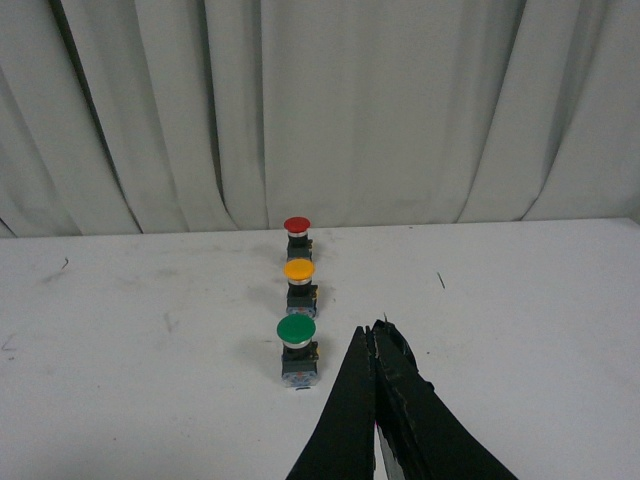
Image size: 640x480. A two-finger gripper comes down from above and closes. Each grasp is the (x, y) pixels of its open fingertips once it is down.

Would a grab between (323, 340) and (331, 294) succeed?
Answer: No

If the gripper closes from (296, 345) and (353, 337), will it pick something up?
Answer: No

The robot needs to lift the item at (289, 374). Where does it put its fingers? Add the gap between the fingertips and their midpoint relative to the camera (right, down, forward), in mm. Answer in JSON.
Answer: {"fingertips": [[269, 348], [326, 346]], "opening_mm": 59, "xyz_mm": [-24, 104, 406]}

